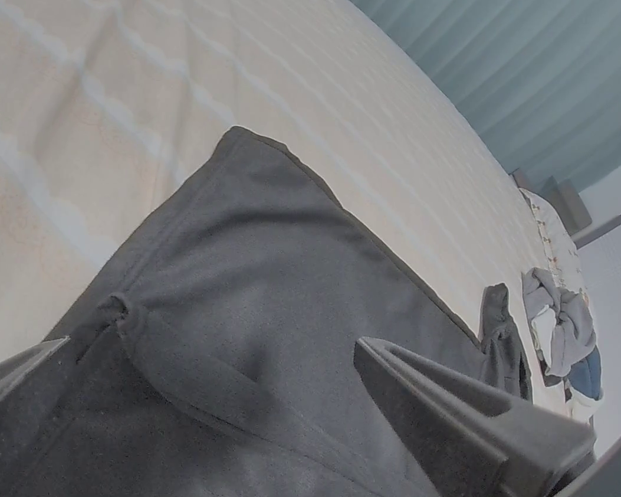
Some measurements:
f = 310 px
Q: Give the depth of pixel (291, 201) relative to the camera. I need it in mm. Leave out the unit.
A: 213
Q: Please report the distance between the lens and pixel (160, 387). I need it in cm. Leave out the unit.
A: 11.3
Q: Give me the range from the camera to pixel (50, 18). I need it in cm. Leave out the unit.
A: 13.2
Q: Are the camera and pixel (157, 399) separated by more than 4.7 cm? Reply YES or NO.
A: YES
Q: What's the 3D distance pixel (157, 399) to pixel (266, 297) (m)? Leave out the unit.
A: 0.080
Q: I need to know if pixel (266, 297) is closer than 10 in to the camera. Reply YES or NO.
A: YES
